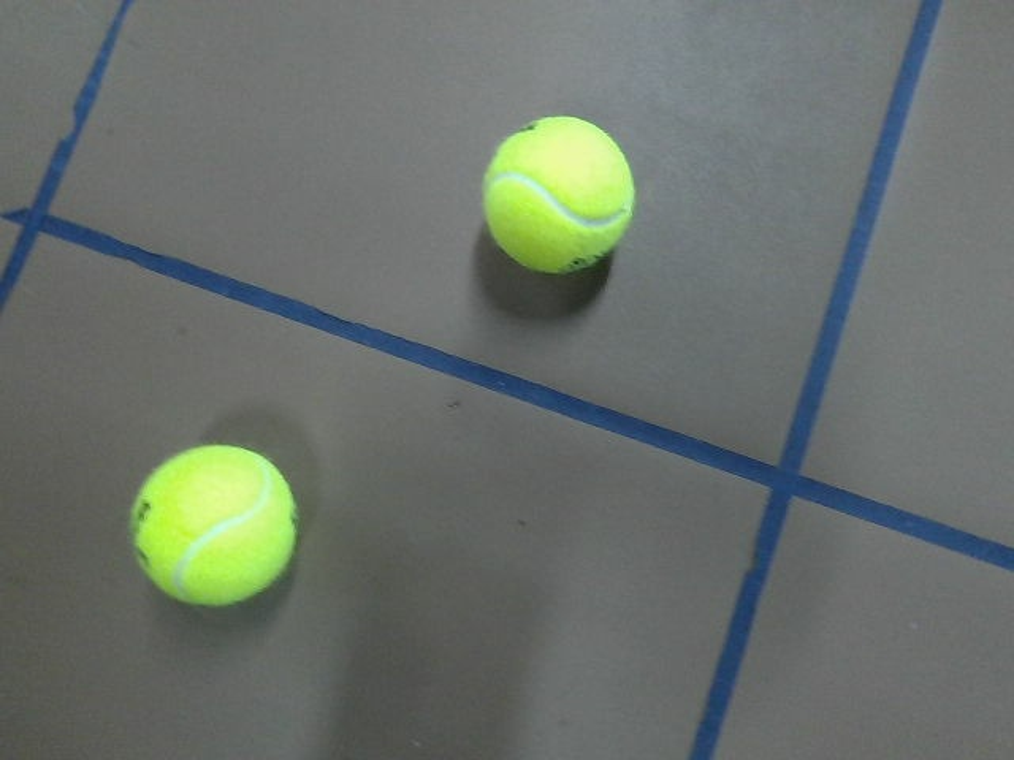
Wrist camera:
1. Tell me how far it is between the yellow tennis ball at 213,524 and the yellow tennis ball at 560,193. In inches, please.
7.5 inches
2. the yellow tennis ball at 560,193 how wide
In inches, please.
2.4 inches
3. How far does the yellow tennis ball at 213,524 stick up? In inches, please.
2.7 inches
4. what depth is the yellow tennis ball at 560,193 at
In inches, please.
11.5 inches
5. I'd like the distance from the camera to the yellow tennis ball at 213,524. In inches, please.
11.3 inches
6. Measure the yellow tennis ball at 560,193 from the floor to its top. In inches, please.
2.7 inches
